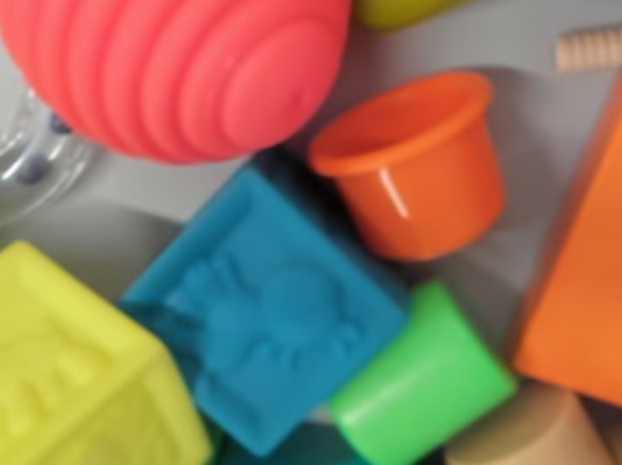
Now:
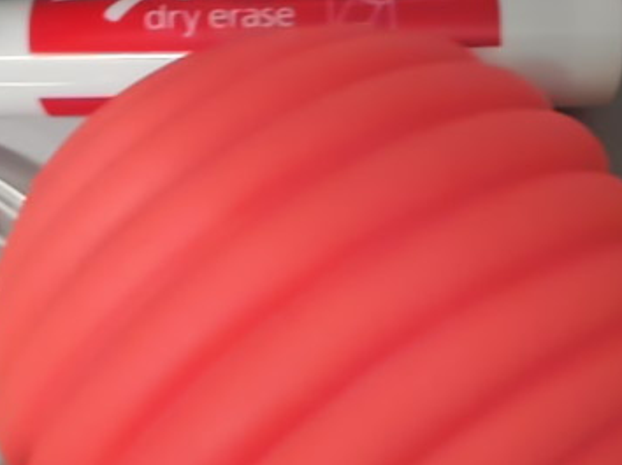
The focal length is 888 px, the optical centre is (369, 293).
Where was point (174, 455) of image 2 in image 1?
out of view
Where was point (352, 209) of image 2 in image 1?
out of view
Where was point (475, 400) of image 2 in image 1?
out of view
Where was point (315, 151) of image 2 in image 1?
out of view
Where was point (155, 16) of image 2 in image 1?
out of view
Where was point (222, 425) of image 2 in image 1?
out of view
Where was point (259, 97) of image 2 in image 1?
out of view
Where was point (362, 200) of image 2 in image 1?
out of view
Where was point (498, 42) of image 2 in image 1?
out of view
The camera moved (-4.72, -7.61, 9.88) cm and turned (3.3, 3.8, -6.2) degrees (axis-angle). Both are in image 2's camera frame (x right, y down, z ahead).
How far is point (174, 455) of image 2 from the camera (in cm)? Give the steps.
Same point in image 1: out of view, so can't triangulate
Depth by eye ≈ 7.2 cm
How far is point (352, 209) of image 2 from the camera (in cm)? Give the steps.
Same point in image 1: out of view, so can't triangulate
Depth by eye ≈ 7.4 cm
